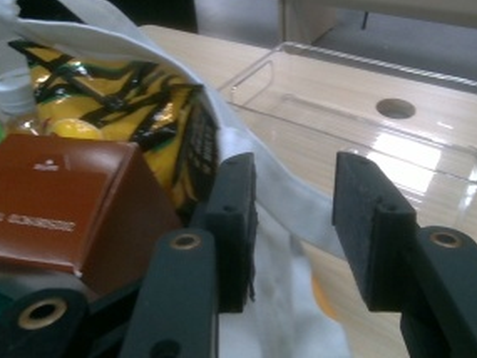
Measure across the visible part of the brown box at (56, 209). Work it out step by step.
Real size ≈ 4.8 cm
Opposite edges: (45, 273), (69, 139)
Apparent size = √((69 − 45)² + (273 − 139)²) = 136 px
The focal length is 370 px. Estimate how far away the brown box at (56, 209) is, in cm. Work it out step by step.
Depth = focal length × real size ÷ apparent size = 370 × 4.8 ÷ 136 = 13.1 cm
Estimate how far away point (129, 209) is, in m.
0.135
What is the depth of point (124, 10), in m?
1.498
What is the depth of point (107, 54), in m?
0.202
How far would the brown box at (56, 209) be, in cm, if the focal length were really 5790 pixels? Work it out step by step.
Depth = focal length × real size ÷ apparent size = 5790 × 4.8 ÷ 136 = 204.4 cm
